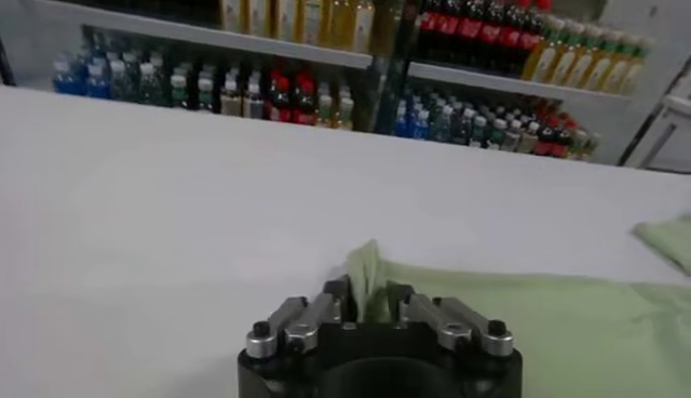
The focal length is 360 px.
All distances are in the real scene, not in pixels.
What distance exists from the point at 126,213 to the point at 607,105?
152.7 cm

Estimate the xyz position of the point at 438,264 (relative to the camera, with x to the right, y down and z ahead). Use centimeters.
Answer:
(6.9, 4.7, 27.1)

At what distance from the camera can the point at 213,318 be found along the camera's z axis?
0.197 m

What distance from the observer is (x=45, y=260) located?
20.2cm

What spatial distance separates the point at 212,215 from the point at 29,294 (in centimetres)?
10.7

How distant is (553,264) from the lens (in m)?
0.301

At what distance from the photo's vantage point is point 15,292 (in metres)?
0.184

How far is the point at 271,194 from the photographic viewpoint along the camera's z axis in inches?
11.42

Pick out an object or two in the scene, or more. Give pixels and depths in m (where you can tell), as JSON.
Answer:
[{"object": "T-shirt", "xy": [540, 326]}, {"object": "table", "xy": [163, 195], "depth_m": 0.262}]

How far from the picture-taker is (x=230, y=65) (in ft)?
3.688

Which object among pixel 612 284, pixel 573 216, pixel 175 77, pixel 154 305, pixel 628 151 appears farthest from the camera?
pixel 628 151

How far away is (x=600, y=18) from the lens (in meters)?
1.431

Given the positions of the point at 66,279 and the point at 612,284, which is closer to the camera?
the point at 66,279

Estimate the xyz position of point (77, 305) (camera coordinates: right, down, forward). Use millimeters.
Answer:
(-144, 54, 186)

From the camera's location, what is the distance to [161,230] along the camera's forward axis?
0.776 ft

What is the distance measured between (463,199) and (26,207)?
34.3 centimetres

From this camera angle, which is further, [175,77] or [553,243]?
[175,77]

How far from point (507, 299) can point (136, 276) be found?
0.261 metres
